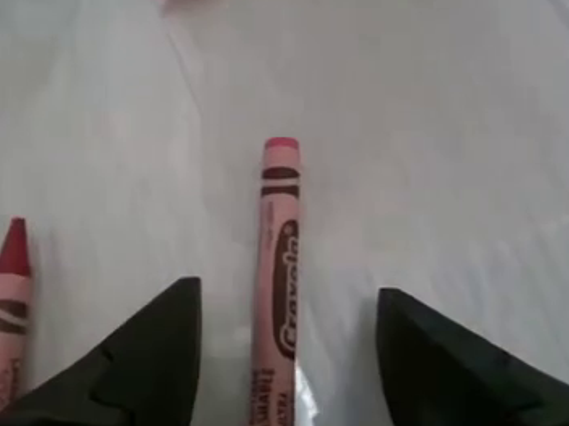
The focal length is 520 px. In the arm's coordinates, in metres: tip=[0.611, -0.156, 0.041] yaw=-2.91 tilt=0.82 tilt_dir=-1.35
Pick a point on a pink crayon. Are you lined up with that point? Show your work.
Pink crayon: at (273, 333)
Spot straight below the gripper: (284, 310)
Error right in the image ≈ -0.003 m
Error up in the image ≈ -0.007 m
Image right, in the arm's axes = (cos(yaw), sin(yaw)) = (cos(-2.91), sin(-2.91)) = (-0.973, -0.230)
Image up, in the arm's axes = (-sin(yaw), cos(yaw)) = (0.230, -0.973)
Move = error right × image right + error up × image up = -0.003 × (-0.973, -0.230) + (-0.007) × (0.230, -0.973) = (0.001, 0.008) m
New position = tip + move = (0.611, -0.156) + (0.001, 0.008) = (0.612, -0.148) m
Length of the move = √(0.001² + 0.008²) = 0.008 m
Lined up (within 0.02 m)? 0.008 < 0.02, so yes
